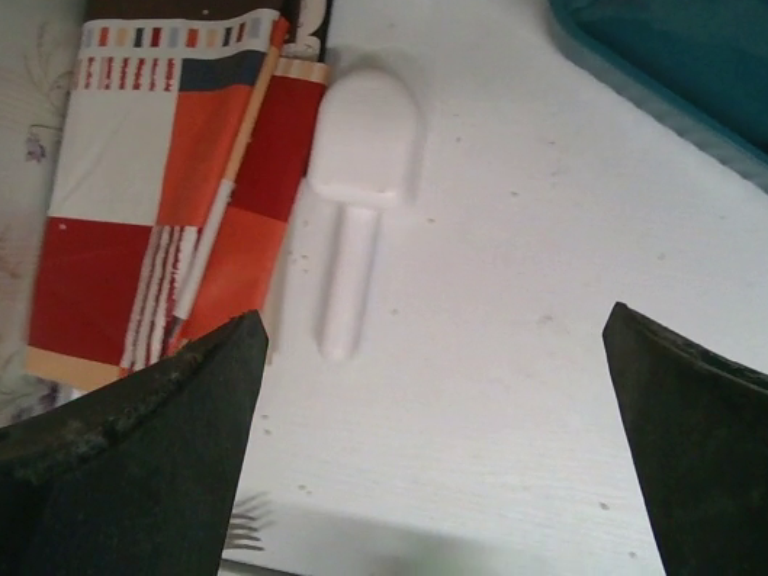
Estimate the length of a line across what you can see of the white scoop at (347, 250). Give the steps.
Physical size ~ 18.8 cm
Opposite edges: (328, 357), (380, 71)
Size in the image = sqrt((380 - 328)**2 + (357 - 71)**2) = 291 px
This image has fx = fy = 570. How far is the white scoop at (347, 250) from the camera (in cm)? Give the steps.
Depth = focal length * physical size / size in the image = 570 * 18.8 / 291 = 36.8 cm
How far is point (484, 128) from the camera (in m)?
0.378
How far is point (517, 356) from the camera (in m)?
0.368
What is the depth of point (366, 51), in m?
0.390
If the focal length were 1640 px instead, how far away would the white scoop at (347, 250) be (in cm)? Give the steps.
Depth = focal length * physical size / size in the image = 1640 * 18.8 / 291 = 106.0 cm
